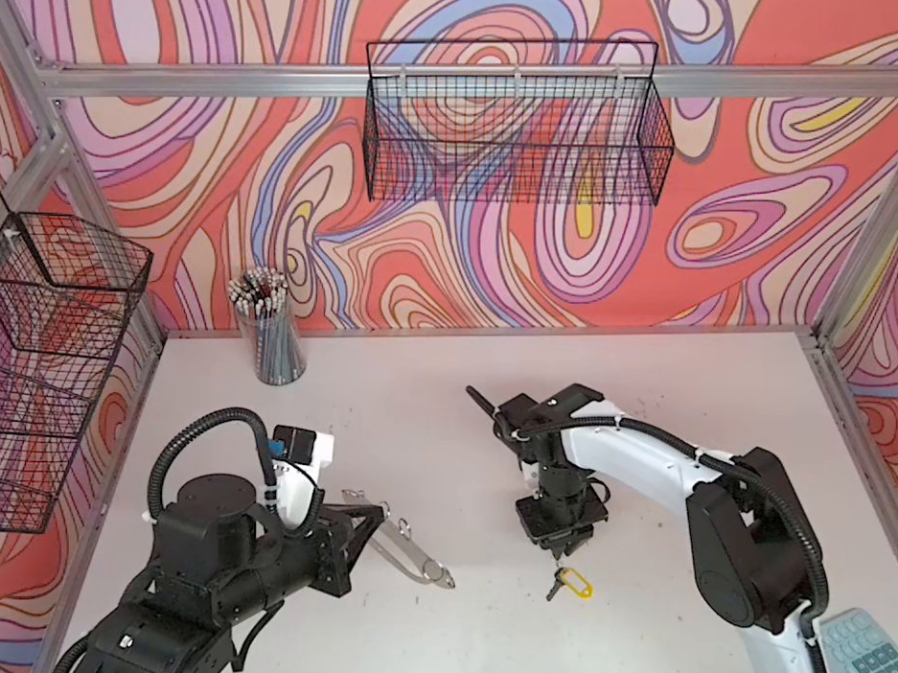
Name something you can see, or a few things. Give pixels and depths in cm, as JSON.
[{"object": "loose key with yellow tag", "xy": [568, 579], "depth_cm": 94.5}, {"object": "metal cup of pens", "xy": [260, 298], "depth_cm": 104.0}]
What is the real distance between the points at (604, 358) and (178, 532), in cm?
88.6
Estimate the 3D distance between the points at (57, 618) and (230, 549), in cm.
60.9
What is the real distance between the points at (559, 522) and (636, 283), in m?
0.534
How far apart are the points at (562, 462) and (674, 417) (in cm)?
44.2
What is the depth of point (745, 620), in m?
0.583
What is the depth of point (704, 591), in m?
0.615
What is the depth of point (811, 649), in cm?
60.1
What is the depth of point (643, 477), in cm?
65.4
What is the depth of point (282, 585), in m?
0.582
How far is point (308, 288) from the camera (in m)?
1.208
